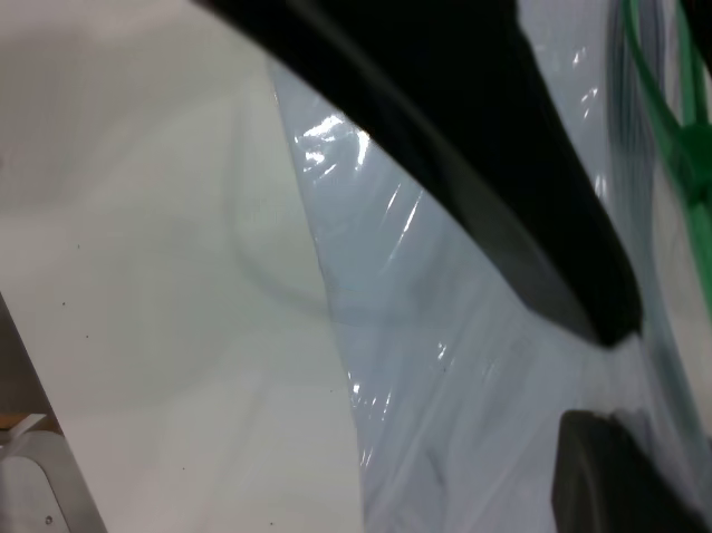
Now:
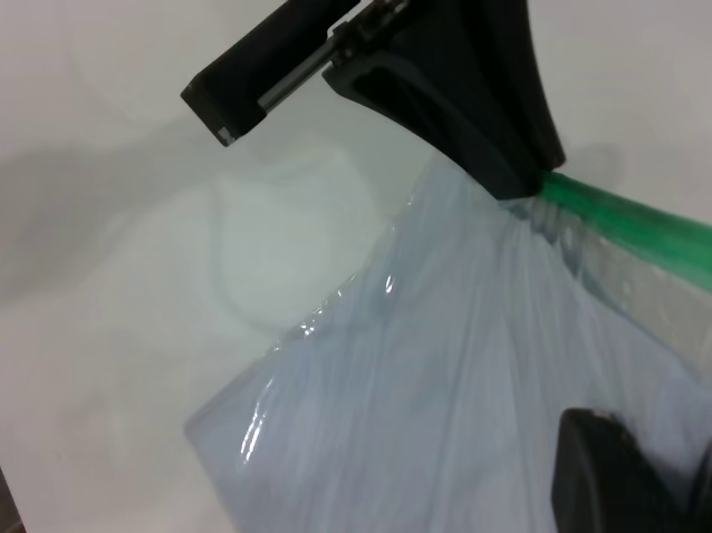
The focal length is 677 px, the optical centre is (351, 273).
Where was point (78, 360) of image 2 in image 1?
[104, 229]
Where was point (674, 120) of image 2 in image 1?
out of view
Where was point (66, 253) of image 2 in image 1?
[84, 105]
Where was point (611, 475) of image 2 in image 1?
on the gripper
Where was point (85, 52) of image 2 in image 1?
out of view
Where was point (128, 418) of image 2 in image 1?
[162, 295]
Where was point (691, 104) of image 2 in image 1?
out of view
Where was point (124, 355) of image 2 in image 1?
[154, 223]
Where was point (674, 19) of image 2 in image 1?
out of view
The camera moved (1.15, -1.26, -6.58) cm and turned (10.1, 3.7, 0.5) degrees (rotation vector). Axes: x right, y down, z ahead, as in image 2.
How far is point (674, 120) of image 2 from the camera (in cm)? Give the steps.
Match in image 1: out of view, so can't triangulate
Estimated depth ≈ 38.1 cm
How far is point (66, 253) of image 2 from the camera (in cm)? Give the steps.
Match in image 1: (84, 105)
Lens distortion: small
Without the rotation = (84, 105) rotated by (-10.1, -3.7, -0.5) degrees = (39, 227)
Shift in x = 39 - 66 = -27 px
Pixels from centre = 39 - 351 = -312 px
Depth = (focal length * move right - pixels from centre * move ahead) / shift = (677 * 1.15 - (-312) * (-6.58)) / (-27) = (778.55 - 2052.96) / (-27) = -1274.41 / (-27) = 47.2 cm
